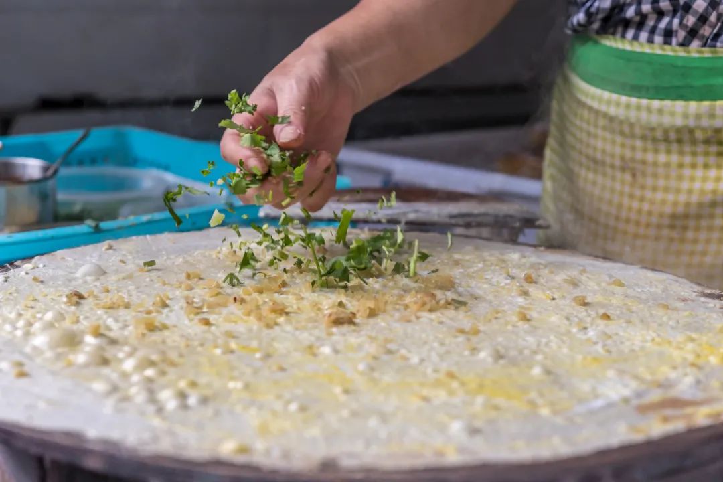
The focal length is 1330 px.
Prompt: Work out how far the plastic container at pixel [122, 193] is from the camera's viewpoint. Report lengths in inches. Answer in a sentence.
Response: Seen from the camera, the plastic container at pixel [122, 193] lies at a depth of 56.2 in.

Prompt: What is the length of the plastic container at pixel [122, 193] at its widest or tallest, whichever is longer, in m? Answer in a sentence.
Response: The span of the plastic container at pixel [122, 193] along its longest direction is 0.180 m.

